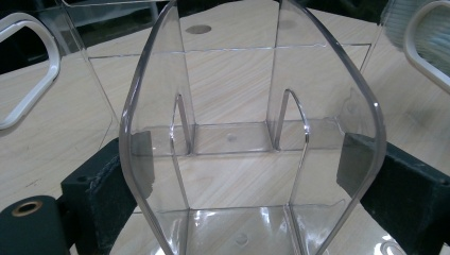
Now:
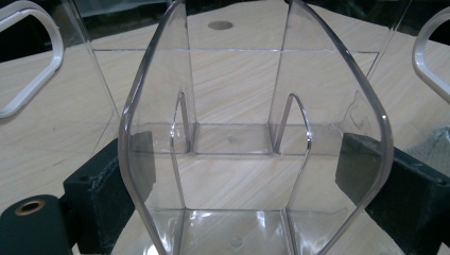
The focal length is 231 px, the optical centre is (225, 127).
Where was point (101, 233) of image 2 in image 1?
on the gripper
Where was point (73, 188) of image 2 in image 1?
on the gripper
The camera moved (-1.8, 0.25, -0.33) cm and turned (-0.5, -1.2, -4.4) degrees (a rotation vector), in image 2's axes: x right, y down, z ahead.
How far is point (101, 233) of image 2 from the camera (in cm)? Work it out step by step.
In image 1: it moves with the camera, so can't triangulate
Depth ≈ 6.4 cm
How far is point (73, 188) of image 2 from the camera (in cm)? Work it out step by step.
In image 1: it moves with the camera, so can't triangulate
Depth ≈ 6.0 cm
